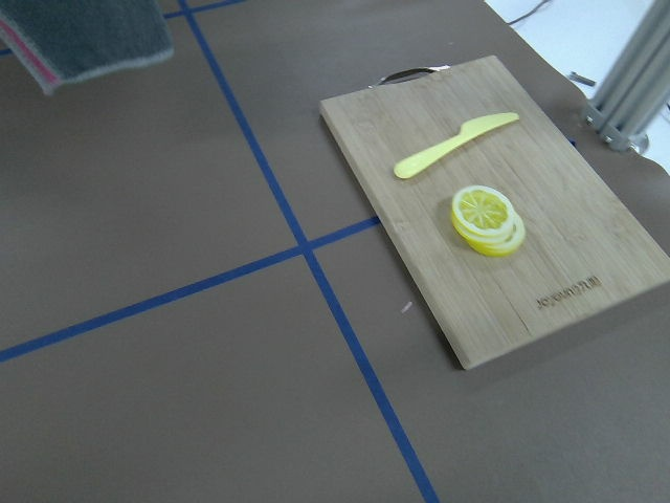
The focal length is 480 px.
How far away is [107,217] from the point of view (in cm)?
47.3

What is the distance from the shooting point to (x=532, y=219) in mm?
482

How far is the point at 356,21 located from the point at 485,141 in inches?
10.32

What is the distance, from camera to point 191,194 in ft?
1.616

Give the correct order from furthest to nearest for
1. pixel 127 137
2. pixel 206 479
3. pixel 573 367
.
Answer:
1. pixel 127 137
2. pixel 573 367
3. pixel 206 479

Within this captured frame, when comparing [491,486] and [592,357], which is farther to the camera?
[592,357]

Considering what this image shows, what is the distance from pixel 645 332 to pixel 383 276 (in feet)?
0.800

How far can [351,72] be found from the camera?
0.600m

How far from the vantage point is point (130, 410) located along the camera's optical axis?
1.256 ft

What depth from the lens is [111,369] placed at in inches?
15.68

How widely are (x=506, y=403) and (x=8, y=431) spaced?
394 millimetres

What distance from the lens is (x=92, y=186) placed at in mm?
491

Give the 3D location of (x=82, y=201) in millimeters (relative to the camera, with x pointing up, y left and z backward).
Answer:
(48, 252, -481)

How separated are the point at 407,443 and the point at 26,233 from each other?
0.396 metres

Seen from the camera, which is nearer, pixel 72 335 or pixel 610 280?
pixel 72 335

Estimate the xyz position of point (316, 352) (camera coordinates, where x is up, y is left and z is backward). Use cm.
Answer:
(-8.8, 1.7, -41.5)

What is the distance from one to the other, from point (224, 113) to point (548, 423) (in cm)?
45.1

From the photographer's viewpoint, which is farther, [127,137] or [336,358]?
[127,137]

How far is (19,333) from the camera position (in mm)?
409

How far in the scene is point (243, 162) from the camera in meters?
0.517

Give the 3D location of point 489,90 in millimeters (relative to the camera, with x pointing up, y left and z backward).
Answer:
(189, -182, -576)

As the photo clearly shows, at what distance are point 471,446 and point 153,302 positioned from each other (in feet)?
0.968

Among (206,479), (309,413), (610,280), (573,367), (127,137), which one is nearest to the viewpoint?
(206,479)
